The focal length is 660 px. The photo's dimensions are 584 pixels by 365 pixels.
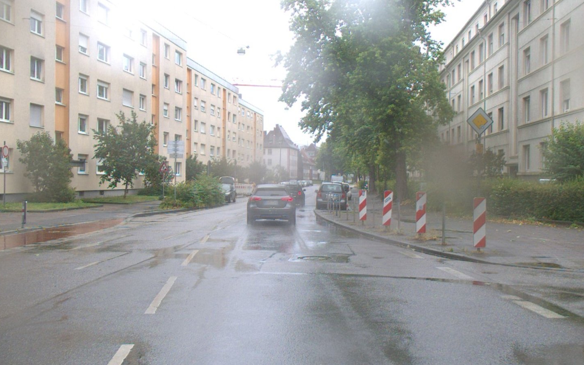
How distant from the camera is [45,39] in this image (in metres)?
41.8

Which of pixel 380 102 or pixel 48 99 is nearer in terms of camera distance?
pixel 380 102

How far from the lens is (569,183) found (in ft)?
69.8

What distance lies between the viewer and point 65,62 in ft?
148

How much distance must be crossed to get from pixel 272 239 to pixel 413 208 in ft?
23.8

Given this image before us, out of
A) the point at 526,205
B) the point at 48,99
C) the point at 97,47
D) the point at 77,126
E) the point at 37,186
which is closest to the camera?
the point at 526,205

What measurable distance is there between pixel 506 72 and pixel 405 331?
38282mm

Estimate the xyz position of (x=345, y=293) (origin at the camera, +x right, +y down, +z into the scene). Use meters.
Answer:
(1.82, 3.61, 22.64)

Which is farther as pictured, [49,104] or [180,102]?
[180,102]

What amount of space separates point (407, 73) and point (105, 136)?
877 inches

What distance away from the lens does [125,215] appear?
32.0m

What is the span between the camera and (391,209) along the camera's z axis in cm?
1993

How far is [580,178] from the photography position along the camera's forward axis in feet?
67.9

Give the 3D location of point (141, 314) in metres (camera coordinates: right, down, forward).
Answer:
(-1.65, 1.37, 7.16)

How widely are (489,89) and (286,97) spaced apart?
18.8 meters

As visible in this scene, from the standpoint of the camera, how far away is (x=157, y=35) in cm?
6265

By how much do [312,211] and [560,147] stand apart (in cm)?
895

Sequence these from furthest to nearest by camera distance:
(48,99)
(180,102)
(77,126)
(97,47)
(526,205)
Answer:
(180,102)
(97,47)
(77,126)
(48,99)
(526,205)

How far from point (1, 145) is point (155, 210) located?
10049 mm

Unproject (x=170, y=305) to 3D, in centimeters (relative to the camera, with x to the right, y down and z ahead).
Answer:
(-143, 138, 776)

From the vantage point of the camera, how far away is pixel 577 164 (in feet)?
72.8

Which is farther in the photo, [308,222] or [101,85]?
[101,85]

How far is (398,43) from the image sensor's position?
38.1 metres
